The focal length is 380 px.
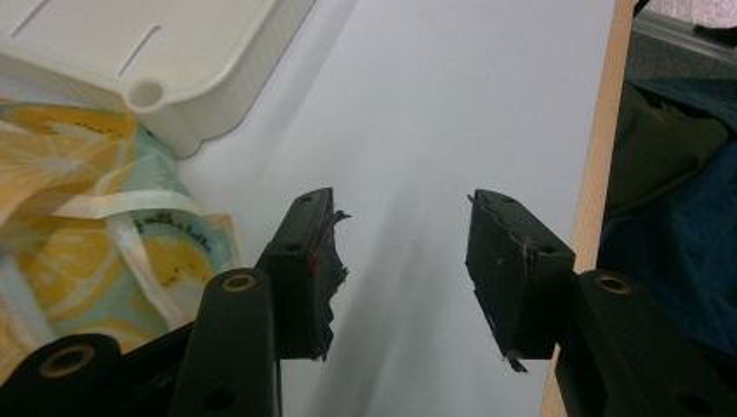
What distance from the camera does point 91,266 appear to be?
113mm

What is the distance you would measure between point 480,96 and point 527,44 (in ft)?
0.156

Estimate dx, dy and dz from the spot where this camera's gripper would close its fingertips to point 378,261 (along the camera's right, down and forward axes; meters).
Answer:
(-0.005, 0.015, 0.051)

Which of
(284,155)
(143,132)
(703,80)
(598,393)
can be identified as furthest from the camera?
(703,80)

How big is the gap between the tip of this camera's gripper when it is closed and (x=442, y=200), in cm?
6.7

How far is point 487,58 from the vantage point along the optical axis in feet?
0.675

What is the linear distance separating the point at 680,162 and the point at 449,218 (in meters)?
0.192

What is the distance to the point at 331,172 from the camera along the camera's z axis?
0.585 ft

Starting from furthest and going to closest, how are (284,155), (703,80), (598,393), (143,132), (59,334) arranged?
(703,80), (284,155), (143,132), (59,334), (598,393)

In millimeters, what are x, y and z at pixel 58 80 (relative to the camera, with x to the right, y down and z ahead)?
(-131, -54, 158)

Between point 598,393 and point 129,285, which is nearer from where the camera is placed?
point 598,393

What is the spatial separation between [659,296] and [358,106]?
20.7cm

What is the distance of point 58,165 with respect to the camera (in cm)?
10.1

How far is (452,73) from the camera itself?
201mm

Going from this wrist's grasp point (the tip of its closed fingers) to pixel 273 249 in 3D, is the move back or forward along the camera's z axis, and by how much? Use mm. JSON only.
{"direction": "back", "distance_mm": 36}

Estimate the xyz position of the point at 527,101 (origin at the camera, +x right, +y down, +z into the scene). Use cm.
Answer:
(8.3, -5.6, 19.7)

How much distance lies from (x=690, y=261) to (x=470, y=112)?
0.162 metres

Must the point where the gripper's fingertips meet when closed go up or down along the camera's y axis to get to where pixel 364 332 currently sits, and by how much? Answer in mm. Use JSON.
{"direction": "down", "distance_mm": 43}

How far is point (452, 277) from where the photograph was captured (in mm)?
163

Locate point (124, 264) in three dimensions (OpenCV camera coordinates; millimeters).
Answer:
(-77, 18, 118)

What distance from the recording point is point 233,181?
0.573ft

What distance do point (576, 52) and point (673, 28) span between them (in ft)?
3.487

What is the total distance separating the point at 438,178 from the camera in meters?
0.179

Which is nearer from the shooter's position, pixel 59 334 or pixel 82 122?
pixel 59 334

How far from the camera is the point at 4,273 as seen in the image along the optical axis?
0.292 ft

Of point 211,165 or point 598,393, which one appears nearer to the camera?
point 598,393
